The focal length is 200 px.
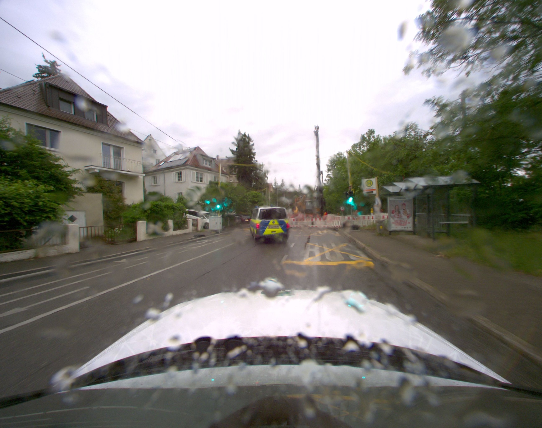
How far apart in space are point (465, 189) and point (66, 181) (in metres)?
21.2

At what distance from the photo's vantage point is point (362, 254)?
750 cm

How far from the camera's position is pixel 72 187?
35.6 ft

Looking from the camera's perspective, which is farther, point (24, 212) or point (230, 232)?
point (230, 232)

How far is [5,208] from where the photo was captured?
660 centimetres

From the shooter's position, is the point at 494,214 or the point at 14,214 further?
the point at 494,214

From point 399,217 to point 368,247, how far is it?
4.92 metres

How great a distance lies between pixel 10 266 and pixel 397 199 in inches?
652

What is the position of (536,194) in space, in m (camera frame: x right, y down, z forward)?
(11.41, -0.80, 8.85)

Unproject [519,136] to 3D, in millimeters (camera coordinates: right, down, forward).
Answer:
(6804, -2107, 5650)

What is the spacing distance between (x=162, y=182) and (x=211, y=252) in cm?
2799

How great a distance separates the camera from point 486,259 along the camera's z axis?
526 cm

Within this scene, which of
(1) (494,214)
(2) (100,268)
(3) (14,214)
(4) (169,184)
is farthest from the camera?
(4) (169,184)

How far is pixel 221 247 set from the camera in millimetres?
9376

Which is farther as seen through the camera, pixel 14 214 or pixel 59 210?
pixel 59 210

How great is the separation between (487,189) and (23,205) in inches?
814

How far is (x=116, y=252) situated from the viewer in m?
8.78

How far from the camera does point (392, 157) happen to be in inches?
308

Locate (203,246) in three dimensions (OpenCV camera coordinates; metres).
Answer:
(-3.53, 1.63, 10.03)

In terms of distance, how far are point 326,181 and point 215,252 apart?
43.2 metres

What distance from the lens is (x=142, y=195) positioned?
1919 centimetres

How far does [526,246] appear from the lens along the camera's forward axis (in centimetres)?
524

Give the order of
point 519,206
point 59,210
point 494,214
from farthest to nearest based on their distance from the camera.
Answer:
point 494,214 > point 519,206 > point 59,210
